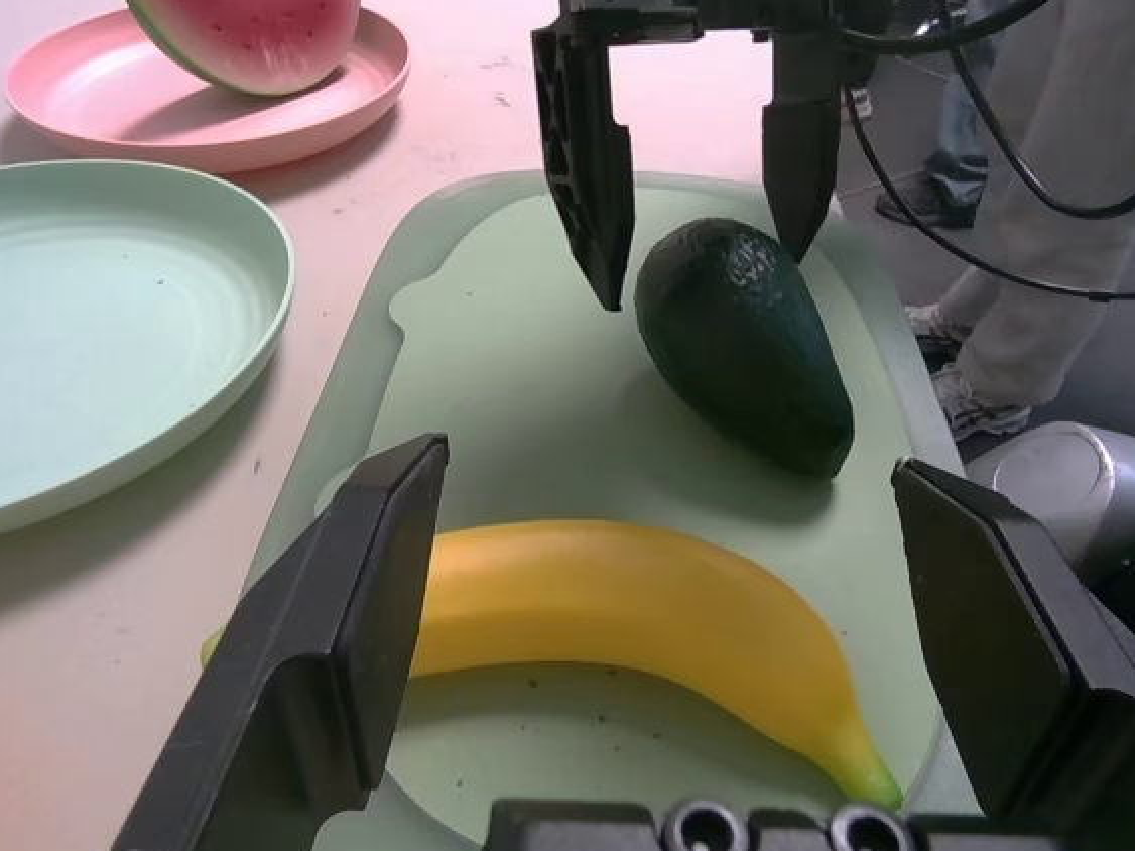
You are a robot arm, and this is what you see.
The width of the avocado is 5 centimeters.
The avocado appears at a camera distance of 26 centimeters.
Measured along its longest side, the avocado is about 9 centimeters.
